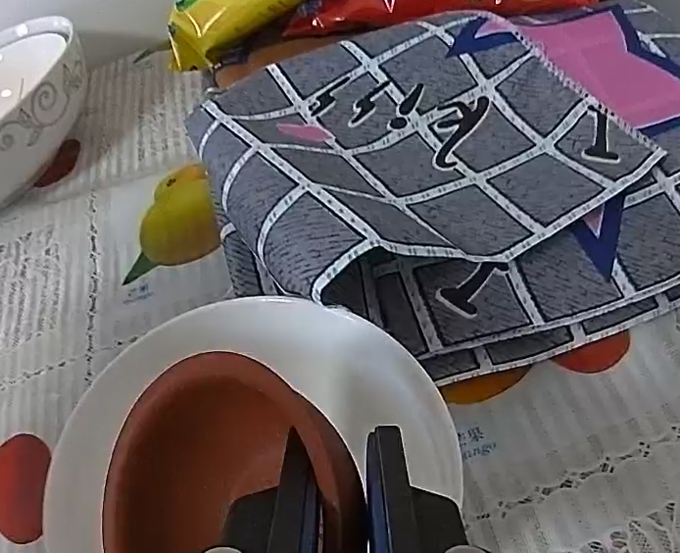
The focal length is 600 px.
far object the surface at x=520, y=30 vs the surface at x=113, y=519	surface at x=520, y=30
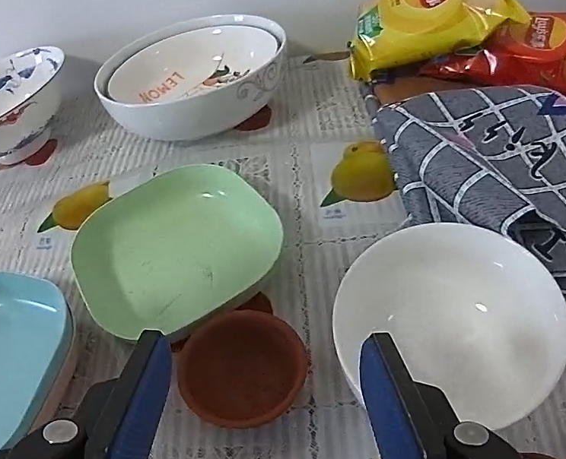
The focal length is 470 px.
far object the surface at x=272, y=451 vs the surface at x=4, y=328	surface at x=4, y=328
